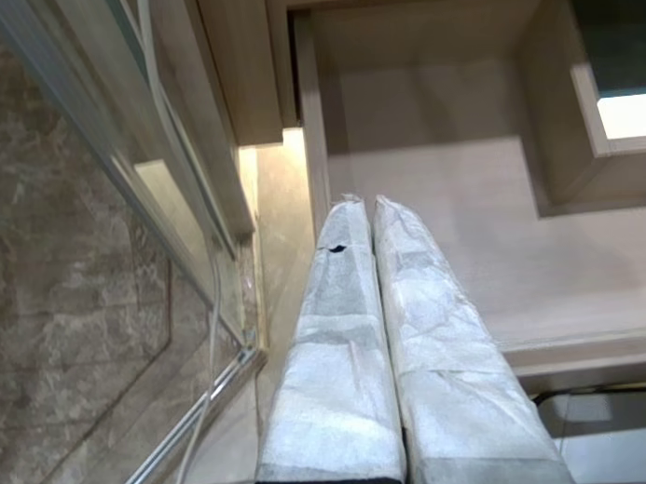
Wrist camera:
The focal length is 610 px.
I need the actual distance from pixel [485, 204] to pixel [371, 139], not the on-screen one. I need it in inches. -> Best guess: 5.8 in.
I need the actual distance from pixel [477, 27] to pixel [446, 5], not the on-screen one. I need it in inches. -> Best guess: 2.4 in.
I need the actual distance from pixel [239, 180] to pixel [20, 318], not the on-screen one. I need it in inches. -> Best guess: 15.6 in.
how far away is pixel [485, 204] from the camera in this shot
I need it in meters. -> Roughly 0.667 m from the viewpoint.
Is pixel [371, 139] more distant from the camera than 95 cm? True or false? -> False.
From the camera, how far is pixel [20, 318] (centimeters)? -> Maybe 84.8 cm.
